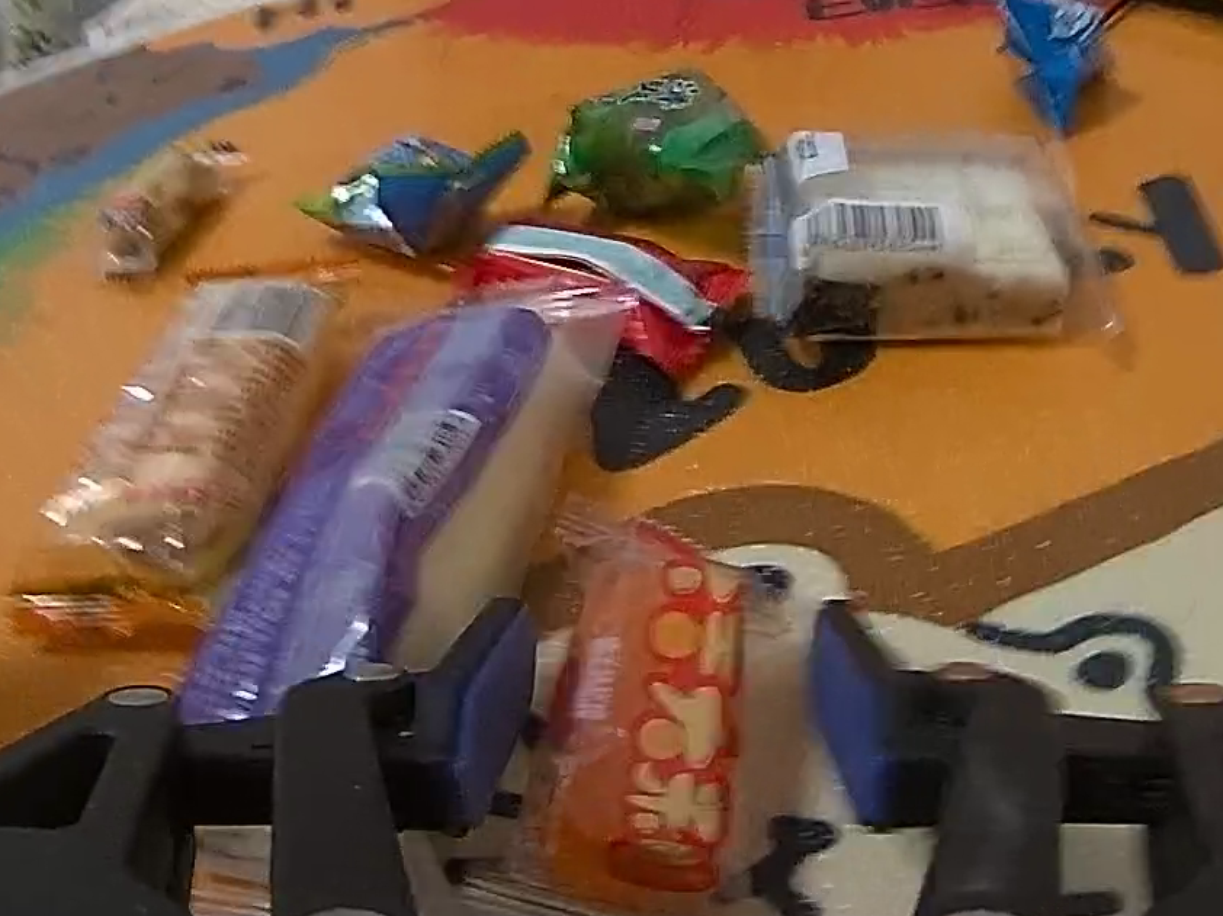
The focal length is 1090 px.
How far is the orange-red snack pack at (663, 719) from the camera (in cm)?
12.7
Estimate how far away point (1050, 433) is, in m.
0.205
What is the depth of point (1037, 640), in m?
0.167
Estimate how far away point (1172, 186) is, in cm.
27.4
